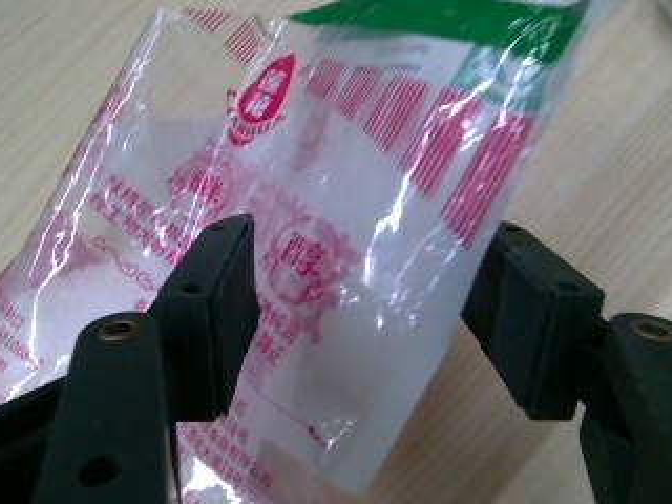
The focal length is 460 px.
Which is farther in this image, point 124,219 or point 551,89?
point 124,219

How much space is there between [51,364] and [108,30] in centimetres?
21.6

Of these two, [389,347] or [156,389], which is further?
[389,347]

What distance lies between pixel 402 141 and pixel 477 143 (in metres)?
0.02

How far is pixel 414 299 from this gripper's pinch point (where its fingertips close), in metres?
0.03

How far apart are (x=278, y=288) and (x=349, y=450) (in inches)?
1.50

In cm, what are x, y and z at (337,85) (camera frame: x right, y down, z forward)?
(0.0, -4.1, 11.1)

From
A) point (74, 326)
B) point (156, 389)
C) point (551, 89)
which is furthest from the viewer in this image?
point (74, 326)

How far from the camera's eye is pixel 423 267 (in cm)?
9.0

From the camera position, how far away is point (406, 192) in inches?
3.68

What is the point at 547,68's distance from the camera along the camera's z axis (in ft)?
0.28

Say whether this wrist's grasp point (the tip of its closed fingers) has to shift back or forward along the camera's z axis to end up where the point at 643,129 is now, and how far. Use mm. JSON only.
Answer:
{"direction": "forward", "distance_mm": 25}

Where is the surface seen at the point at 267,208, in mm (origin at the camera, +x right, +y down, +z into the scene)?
(-17, -11, 114)

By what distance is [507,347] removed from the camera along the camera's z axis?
3.31 inches

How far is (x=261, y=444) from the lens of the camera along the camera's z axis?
0.334 feet

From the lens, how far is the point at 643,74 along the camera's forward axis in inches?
5.74

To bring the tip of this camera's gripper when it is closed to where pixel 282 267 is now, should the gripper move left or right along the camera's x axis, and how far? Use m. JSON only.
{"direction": "left", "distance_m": 0.021}

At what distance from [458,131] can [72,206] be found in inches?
3.92

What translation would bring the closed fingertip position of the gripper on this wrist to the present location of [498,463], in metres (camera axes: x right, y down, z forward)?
(0.033, 0.046, 0.002)

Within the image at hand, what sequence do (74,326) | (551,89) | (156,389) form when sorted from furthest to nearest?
(74,326)
(551,89)
(156,389)

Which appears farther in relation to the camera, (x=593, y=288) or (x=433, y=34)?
(x=433, y=34)

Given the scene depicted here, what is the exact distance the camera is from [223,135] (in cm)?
13.3

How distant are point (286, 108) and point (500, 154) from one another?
5.9 cm

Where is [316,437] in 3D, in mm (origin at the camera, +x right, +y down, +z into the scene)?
(-4, 39, 96)

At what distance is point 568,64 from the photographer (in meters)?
0.08

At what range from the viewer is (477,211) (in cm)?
8.6
